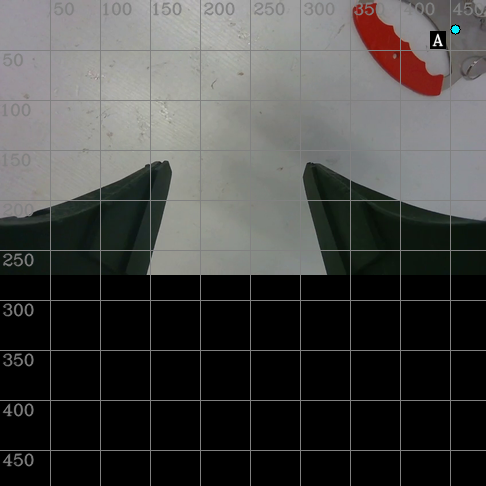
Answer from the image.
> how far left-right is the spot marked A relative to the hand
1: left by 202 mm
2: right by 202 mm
2: right by 202 mm
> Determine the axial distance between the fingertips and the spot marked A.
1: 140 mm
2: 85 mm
1: 140 mm
